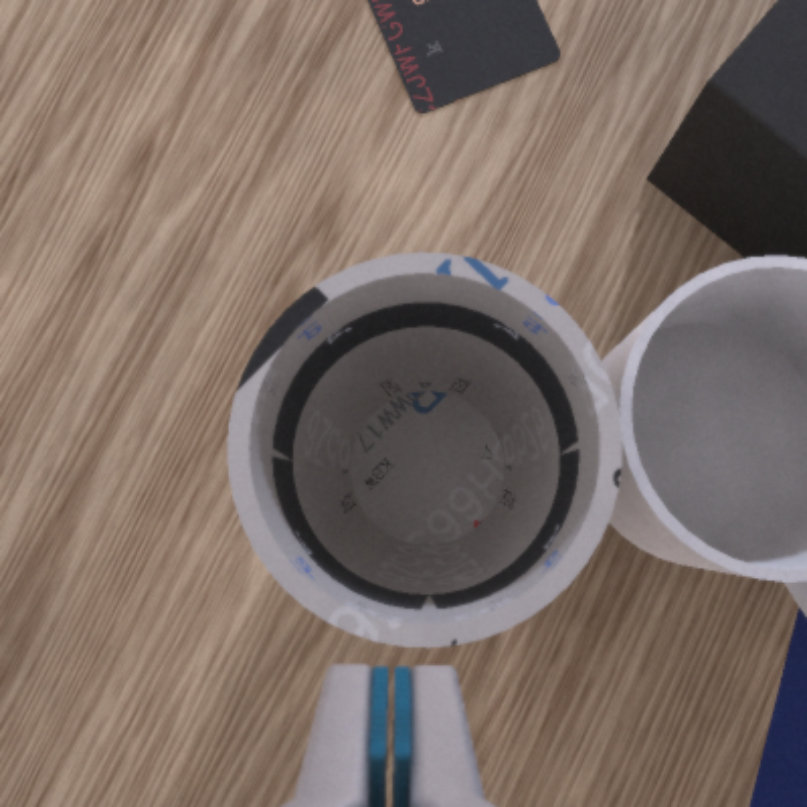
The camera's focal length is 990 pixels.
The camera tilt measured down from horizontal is 83°.
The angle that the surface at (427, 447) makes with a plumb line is 90°.
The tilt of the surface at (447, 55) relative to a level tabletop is 0°.
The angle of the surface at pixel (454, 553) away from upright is 17°.
